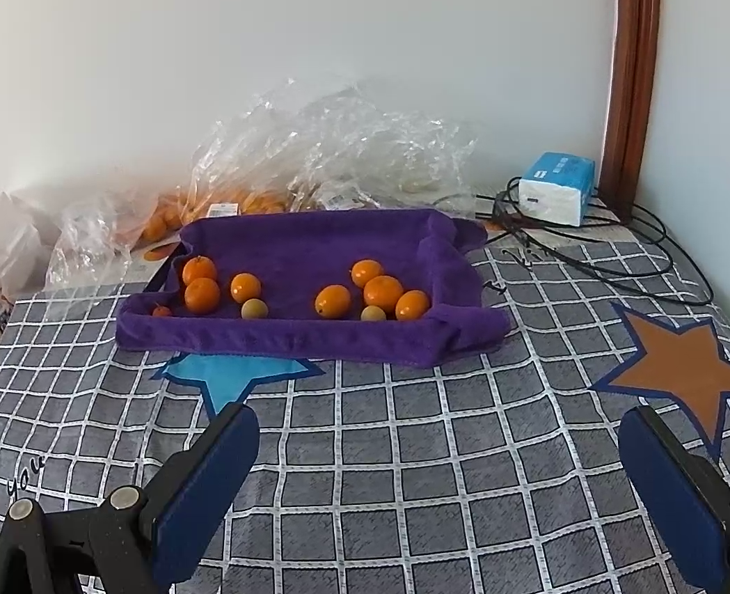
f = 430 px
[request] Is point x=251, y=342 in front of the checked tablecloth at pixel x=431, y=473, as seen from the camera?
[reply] nope
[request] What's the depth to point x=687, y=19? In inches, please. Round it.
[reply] 15 inches
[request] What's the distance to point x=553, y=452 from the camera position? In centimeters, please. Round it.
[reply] 27 centimeters
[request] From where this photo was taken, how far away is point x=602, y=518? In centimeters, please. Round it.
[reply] 22 centimeters
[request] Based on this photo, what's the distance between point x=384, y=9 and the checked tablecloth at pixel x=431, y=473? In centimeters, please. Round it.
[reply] 59 centimeters
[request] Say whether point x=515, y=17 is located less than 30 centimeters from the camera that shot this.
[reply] nope
